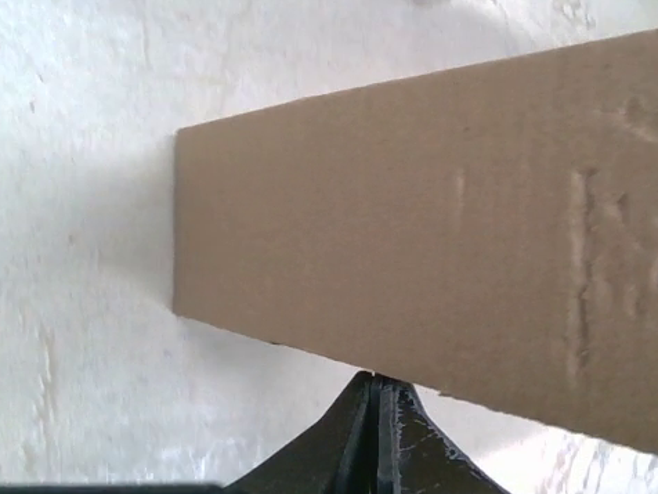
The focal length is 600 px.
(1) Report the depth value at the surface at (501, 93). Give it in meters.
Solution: 0.092
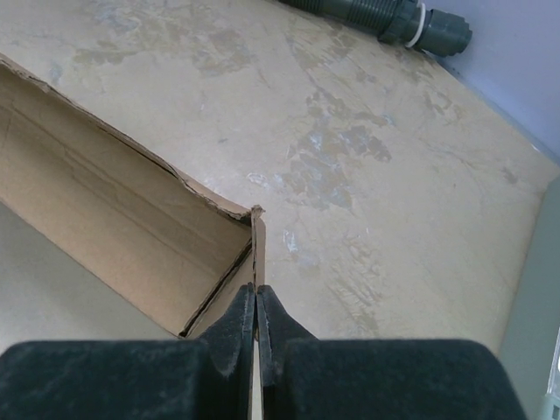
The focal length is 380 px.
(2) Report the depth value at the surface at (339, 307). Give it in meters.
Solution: 0.360
